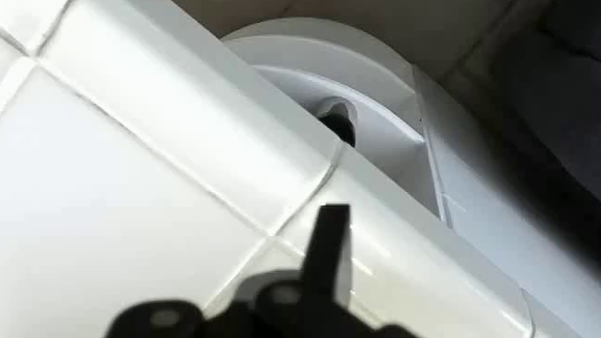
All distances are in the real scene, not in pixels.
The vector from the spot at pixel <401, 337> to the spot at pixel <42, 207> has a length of 340 mm.
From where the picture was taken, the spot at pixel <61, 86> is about 375 mm away.
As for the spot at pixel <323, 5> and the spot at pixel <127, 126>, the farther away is the spot at pixel <323, 5>.
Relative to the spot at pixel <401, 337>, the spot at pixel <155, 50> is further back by 267 mm.
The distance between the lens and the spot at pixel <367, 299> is 390 mm.
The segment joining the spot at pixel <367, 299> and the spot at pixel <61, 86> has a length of 201 mm.
